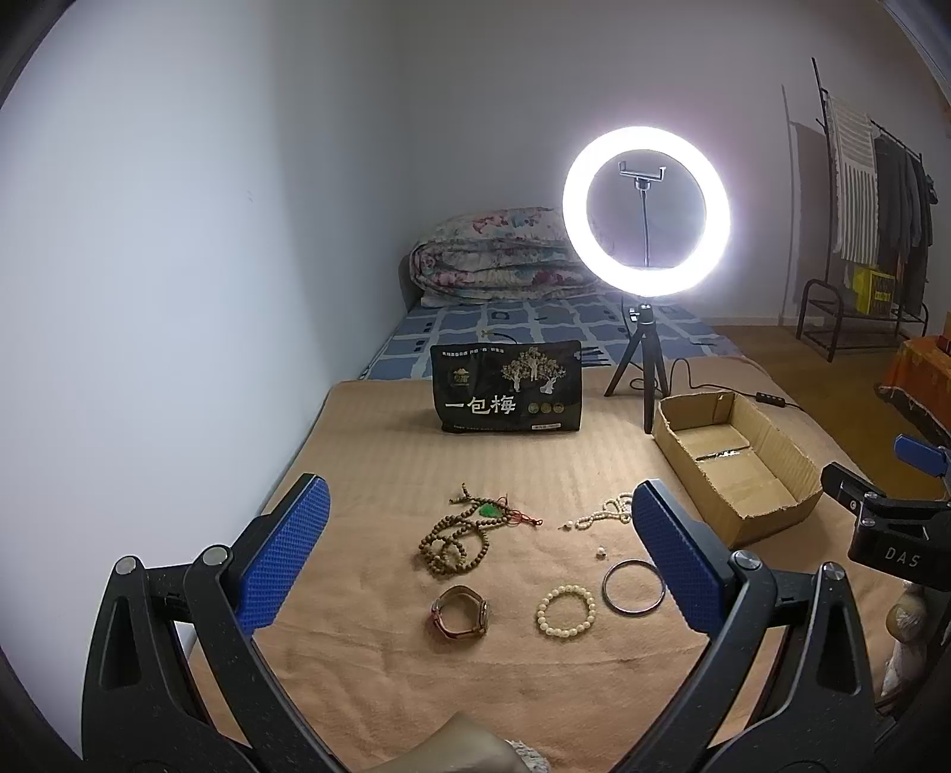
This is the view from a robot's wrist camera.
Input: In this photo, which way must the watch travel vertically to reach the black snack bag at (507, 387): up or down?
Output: up
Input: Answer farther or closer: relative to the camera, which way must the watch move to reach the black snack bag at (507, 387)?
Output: farther
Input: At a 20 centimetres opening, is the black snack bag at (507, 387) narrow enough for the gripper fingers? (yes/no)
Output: yes
